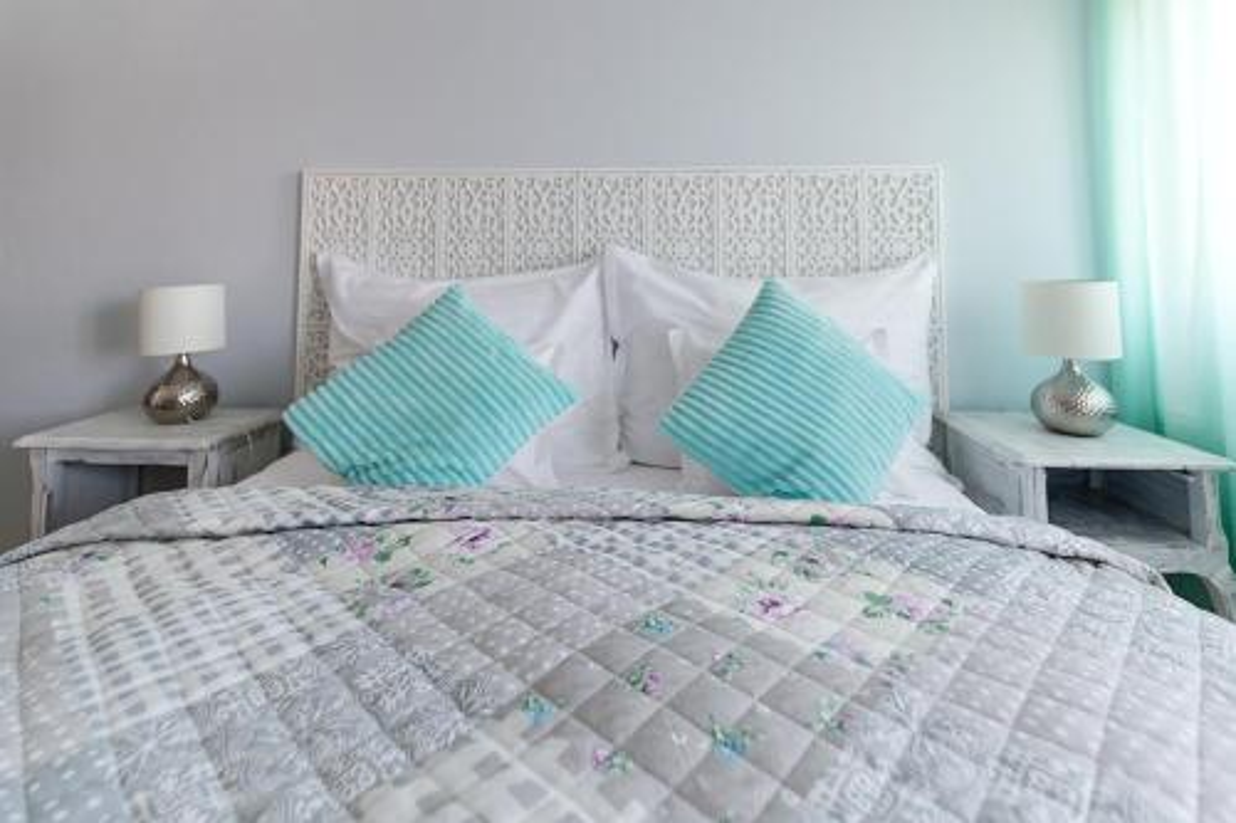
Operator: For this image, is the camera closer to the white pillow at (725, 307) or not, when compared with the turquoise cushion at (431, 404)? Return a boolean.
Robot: False
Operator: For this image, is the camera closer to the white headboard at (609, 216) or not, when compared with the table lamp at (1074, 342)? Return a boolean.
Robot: False
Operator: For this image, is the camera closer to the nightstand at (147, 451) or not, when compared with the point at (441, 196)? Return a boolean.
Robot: True
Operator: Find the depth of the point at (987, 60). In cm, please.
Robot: ~202.3 centimeters
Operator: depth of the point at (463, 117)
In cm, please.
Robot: ~215.1 centimeters
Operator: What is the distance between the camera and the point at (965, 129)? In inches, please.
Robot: ~80.4 inches
